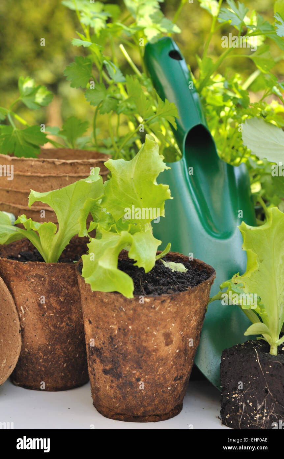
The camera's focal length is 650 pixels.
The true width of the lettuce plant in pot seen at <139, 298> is 7.2 cm.
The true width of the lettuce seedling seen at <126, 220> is 6.6 cm.
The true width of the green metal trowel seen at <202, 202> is 7.0 cm.
